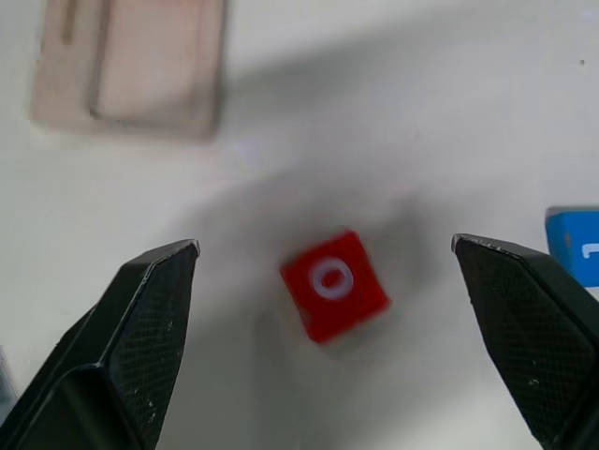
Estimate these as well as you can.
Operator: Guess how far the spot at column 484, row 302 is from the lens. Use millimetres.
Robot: The depth is 89 mm.
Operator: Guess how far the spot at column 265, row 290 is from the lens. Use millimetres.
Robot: The depth is 142 mm.
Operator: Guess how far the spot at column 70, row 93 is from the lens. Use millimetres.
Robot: The depth is 152 mm.
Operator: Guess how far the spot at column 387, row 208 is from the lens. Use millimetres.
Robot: The depth is 158 mm.
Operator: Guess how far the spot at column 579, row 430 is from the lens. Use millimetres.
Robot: The depth is 62 mm.
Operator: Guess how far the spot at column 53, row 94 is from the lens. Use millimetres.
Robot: The depth is 151 mm.
